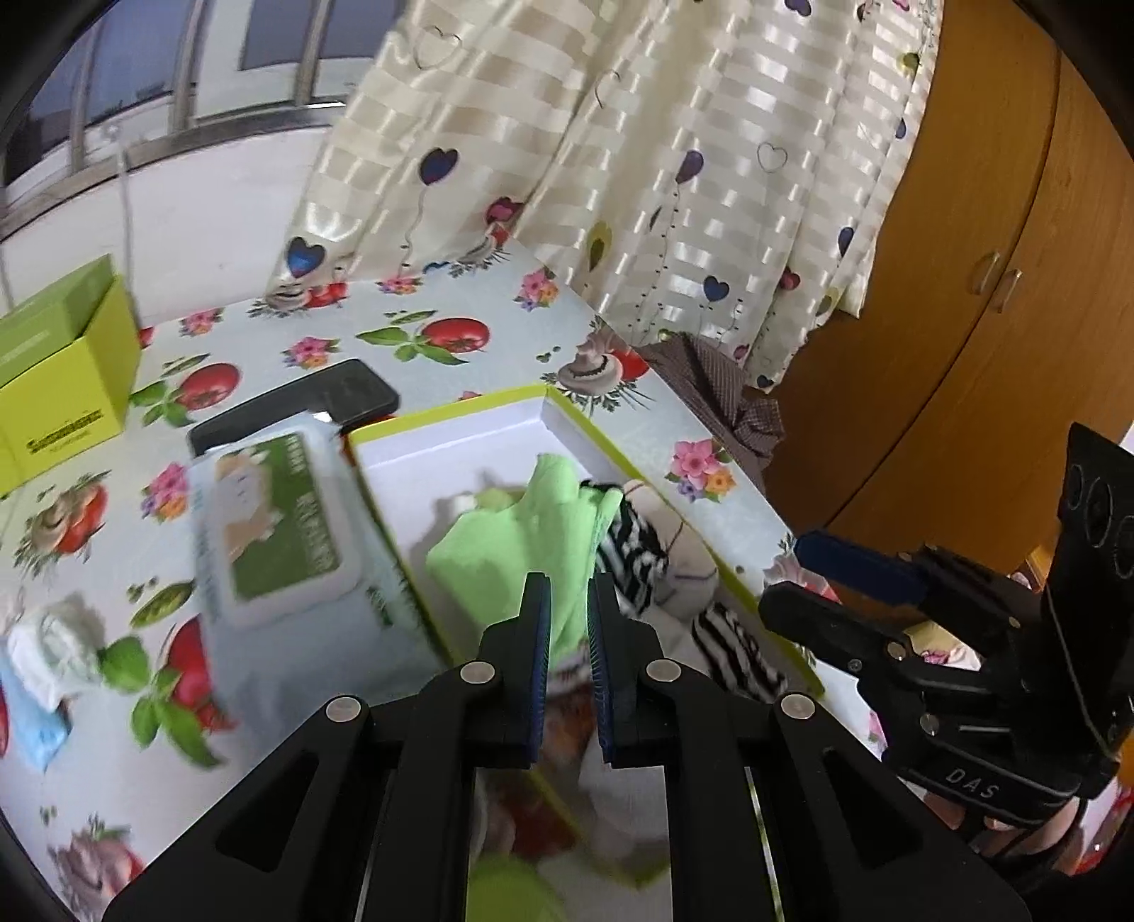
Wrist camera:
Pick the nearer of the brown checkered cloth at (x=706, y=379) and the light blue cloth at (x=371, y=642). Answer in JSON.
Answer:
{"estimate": "light blue cloth"}
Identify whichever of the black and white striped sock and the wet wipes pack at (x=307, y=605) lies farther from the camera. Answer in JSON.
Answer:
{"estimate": "black and white striped sock"}
